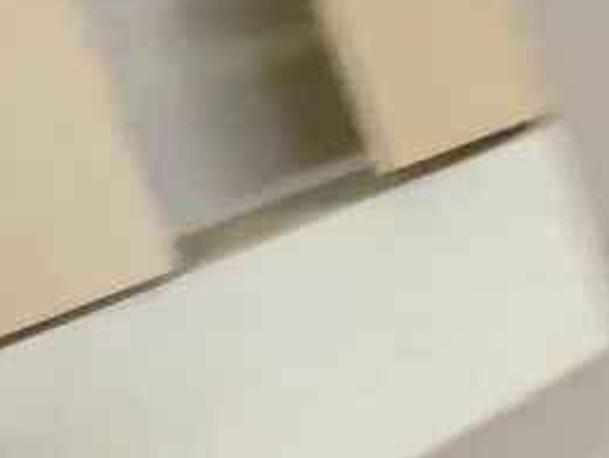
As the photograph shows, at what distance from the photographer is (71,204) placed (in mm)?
329

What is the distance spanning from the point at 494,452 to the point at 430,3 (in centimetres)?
30.0

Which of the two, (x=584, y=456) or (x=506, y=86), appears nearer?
(x=506, y=86)

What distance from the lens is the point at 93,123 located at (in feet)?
1.09

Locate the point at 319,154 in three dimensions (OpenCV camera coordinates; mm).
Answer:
(10, -43, 497)

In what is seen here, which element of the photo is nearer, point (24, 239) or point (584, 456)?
point (24, 239)

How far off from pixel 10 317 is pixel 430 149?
201mm

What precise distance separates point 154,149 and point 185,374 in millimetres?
153

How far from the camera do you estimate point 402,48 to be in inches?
15.52

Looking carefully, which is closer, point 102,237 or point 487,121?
point 102,237

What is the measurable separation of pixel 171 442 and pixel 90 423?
3.5cm

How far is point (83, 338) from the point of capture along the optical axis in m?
0.33

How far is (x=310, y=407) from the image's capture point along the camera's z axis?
0.37m

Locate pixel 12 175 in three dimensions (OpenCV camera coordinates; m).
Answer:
(-0.112, -0.022, 0.320)

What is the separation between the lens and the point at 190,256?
0.38 metres

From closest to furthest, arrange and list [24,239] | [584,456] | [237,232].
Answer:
[24,239] < [237,232] < [584,456]

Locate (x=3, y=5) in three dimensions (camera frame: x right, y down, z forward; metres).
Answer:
(-0.116, -0.091, 0.320)

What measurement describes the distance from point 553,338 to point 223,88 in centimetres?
22.3

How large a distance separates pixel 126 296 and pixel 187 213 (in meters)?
0.13

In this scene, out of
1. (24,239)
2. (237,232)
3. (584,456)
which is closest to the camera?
(24,239)

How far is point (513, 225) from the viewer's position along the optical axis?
0.43 m

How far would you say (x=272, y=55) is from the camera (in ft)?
1.61

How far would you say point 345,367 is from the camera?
37.9 centimetres
